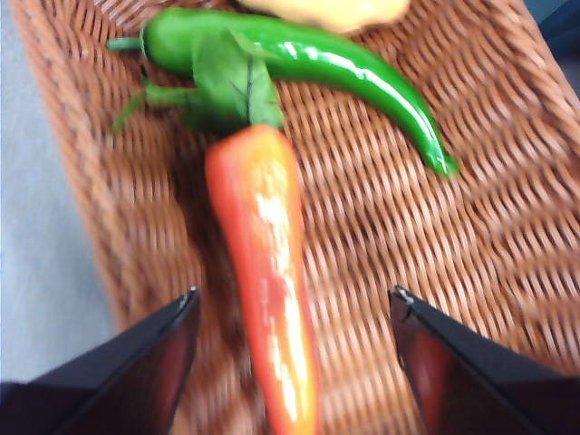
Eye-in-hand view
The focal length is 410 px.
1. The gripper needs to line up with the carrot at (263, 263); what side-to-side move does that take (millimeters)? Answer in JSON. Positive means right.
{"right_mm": -14}
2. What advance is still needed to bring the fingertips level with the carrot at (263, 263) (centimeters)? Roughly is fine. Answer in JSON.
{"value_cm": 4}
